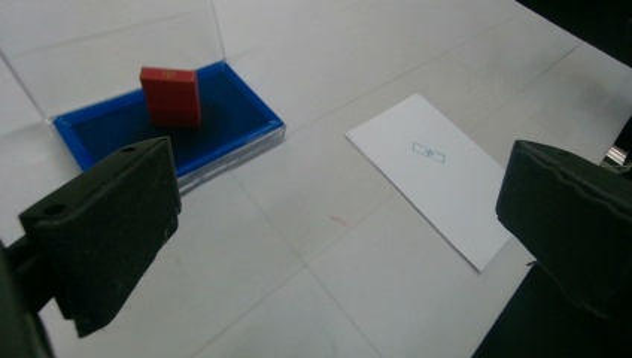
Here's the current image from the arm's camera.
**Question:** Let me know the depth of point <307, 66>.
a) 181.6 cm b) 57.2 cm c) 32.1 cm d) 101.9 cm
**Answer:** c

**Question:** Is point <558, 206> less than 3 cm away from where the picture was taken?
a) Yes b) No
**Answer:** b

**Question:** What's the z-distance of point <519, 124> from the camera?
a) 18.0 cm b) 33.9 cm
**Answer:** b

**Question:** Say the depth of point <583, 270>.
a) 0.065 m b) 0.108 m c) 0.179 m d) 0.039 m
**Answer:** a

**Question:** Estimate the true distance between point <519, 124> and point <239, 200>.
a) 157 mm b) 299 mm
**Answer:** b

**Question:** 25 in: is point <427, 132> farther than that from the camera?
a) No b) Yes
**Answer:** a

